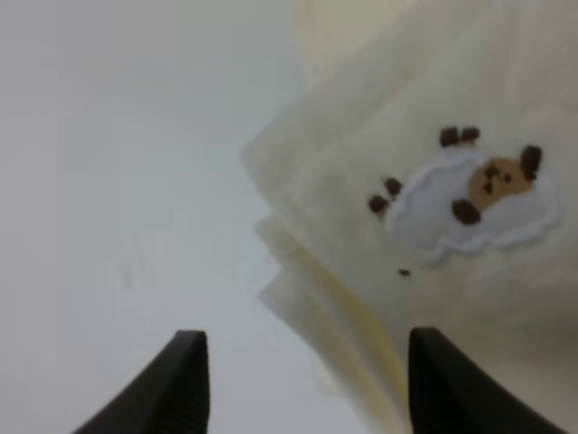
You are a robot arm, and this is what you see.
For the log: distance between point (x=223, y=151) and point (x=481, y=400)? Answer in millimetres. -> 167 millimetres
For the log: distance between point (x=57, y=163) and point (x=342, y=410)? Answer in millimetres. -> 191 millimetres
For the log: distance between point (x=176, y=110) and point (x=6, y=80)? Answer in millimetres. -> 125 millimetres
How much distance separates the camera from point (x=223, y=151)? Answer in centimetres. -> 23.3 centimetres
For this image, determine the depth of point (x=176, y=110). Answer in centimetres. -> 24.5 centimetres
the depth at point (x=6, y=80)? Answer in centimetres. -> 30.6 centimetres
